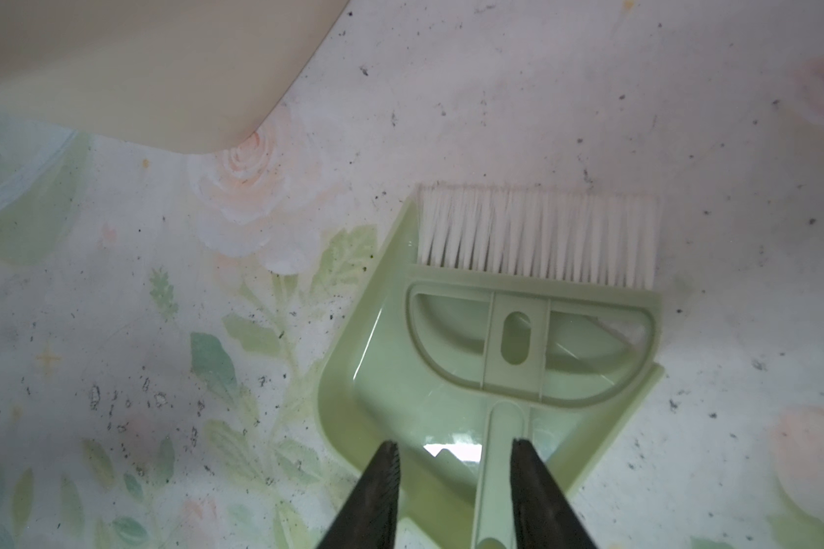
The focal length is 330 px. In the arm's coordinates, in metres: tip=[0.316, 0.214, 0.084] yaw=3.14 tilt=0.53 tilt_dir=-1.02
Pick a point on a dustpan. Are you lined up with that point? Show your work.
Dustpan: pixel (402, 388)
Where the gripper would land: (483, 396)
Gap right in the image ≈ -0.048 m
Gap up in the image ≈ -0.008 m (measured parallel to the ground, though from here the point appears above the landing spot)
Image right, in the arm's axes = (cos(yaw), sin(yaw)) = (cos(3.14), sin(3.14)) = (-1.000, 0.002)
Image up, in the arm's axes = (-sin(yaw), cos(yaw)) = (-0.002, -1.000)
Move = gap right × image right + gap up × image up = -0.048 × (-1.000, 0.002) + (-0.008) × (-0.002, -1.000) = (0.048, 0.008) m
Goal = tip + move = (0.316, 0.214) + (0.048, 0.008) = (0.364, 0.222) m
Length of the move = √(0.048² + 0.008²) = 0.049 m
Lined up (within 0.02 m)? 0.049 ≥ 0.02, so no
